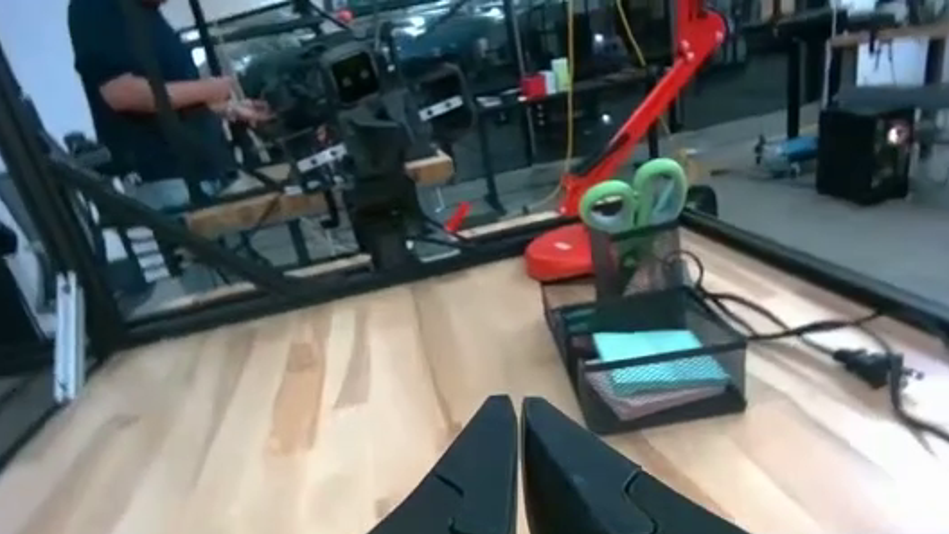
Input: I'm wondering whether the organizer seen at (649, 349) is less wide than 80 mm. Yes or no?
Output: no
